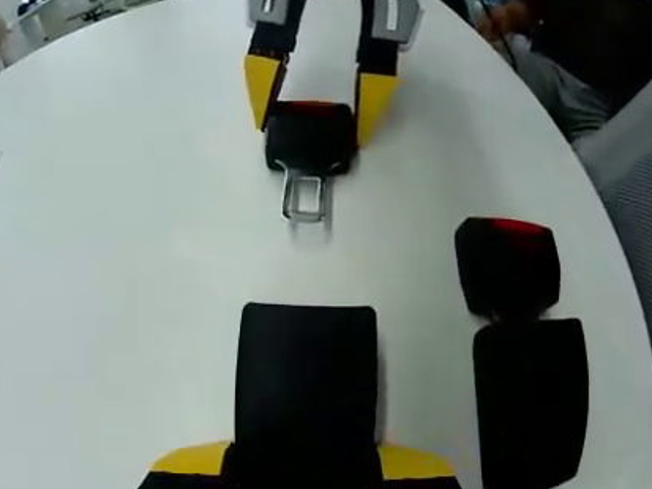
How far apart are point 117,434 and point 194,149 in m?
0.178

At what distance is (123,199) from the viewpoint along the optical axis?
183 millimetres

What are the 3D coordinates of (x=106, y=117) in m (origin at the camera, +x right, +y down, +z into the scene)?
(-0.188, -0.119, 0.233)

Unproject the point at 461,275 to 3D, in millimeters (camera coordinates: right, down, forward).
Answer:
(69, 14, 159)

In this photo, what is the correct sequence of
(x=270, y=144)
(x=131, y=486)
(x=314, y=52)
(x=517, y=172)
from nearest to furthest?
1. (x=131, y=486)
2. (x=270, y=144)
3. (x=517, y=172)
4. (x=314, y=52)

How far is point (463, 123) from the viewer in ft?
0.769

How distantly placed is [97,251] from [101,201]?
1.58 inches

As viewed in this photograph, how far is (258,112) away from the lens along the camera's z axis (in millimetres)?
199

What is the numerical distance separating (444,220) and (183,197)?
0.497 ft

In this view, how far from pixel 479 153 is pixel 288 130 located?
13.5 centimetres

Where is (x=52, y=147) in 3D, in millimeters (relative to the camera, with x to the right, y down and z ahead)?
(-239, -97, 216)

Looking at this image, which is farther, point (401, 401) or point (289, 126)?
point (289, 126)

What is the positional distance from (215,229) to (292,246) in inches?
1.72

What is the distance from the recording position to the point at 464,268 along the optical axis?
6.10 inches

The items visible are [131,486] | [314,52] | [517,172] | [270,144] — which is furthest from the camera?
[314,52]

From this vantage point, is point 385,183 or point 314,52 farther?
point 314,52

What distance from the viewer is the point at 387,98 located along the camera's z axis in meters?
0.188

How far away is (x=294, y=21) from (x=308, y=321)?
0.584 feet

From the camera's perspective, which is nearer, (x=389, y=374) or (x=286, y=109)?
(x=389, y=374)

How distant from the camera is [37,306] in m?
0.142

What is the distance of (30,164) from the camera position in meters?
0.206

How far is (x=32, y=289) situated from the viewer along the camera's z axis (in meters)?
0.147

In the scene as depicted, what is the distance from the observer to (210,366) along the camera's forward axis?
135mm
